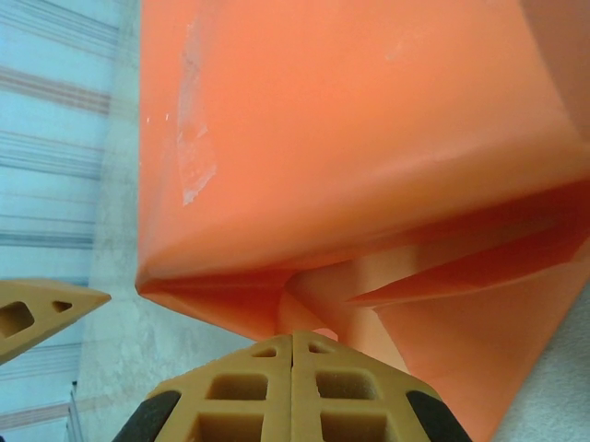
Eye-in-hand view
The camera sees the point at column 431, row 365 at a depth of 4.4 in.
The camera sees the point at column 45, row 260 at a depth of 22.3 in.
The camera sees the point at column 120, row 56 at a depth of 21.4 in.
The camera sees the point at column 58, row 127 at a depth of 21.5 in.
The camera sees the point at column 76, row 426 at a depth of 22.0 in.
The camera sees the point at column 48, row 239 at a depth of 22.2 in.
